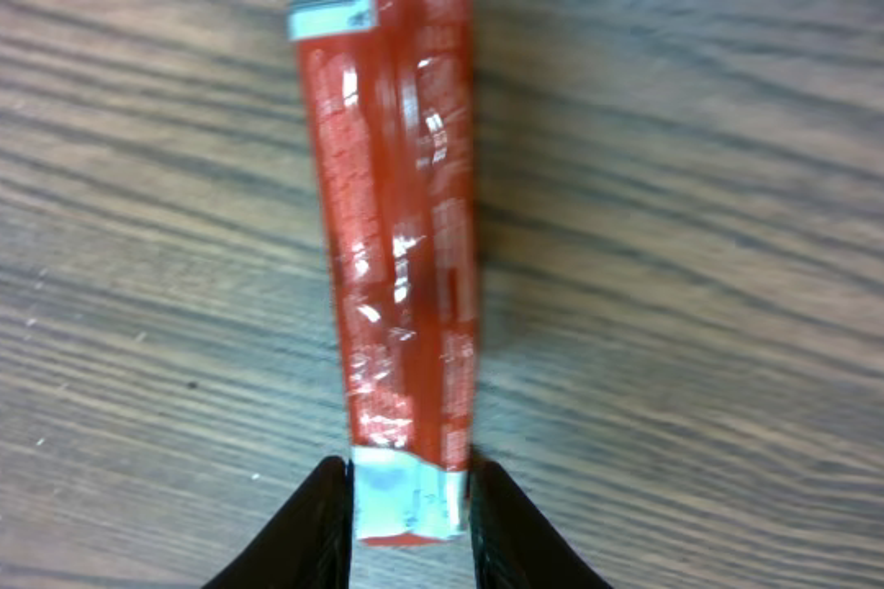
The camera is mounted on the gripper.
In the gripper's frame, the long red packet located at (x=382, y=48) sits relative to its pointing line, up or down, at 7.1 cm up.
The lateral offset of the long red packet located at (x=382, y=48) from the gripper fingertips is 0.6 cm to the left.
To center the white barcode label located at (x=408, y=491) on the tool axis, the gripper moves 0.2 cm to the left and 1.2 cm down.
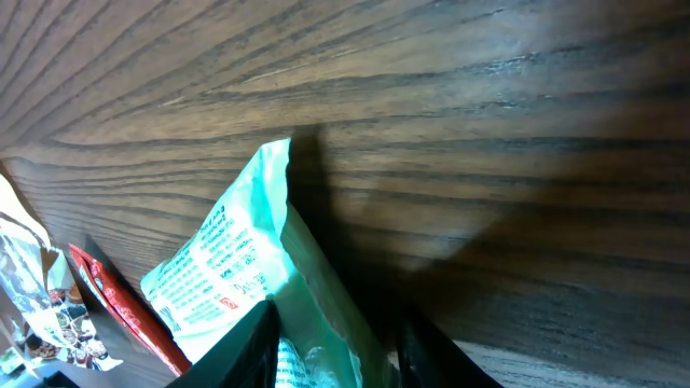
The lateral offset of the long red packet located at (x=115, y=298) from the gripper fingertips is 13.5 cm to the left.
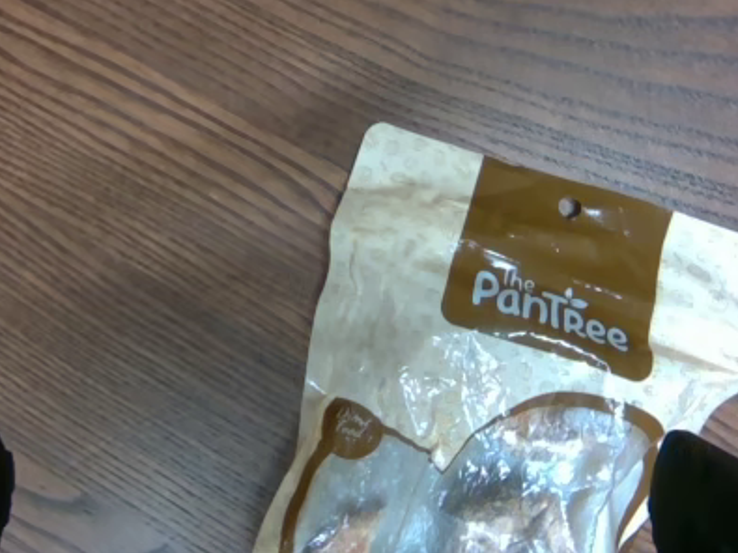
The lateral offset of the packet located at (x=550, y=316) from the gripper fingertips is 7.5 cm to the right.
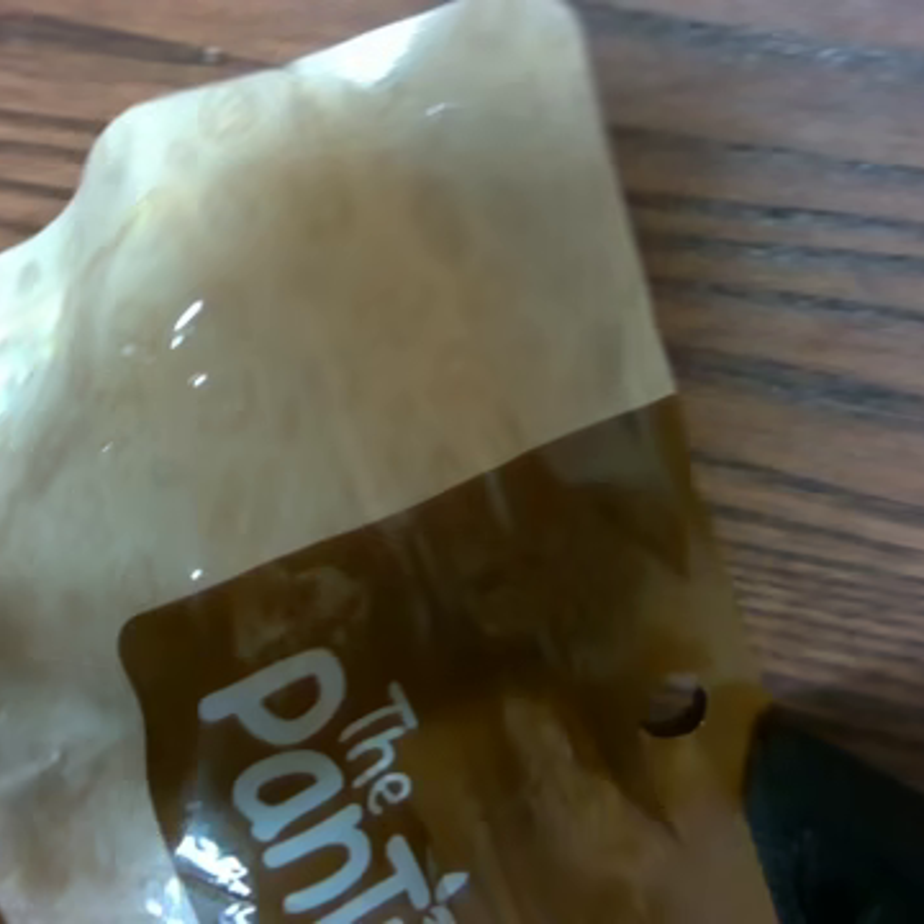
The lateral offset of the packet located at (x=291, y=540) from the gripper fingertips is 0.7 cm to the left.
